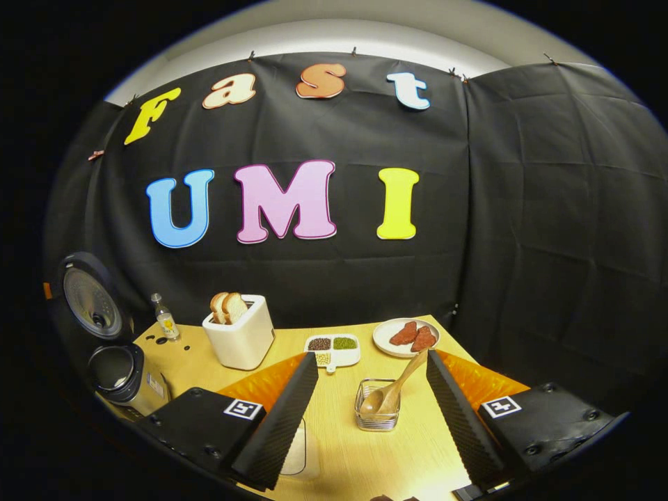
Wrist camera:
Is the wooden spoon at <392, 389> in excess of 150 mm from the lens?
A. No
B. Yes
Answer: B
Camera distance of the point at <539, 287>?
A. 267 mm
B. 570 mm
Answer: B
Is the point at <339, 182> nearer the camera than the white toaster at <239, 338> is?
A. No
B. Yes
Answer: A
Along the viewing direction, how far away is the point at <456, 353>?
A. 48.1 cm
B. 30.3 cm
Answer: A
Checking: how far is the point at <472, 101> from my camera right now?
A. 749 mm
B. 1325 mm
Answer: A
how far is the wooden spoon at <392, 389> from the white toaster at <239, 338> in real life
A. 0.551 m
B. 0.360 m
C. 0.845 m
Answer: B
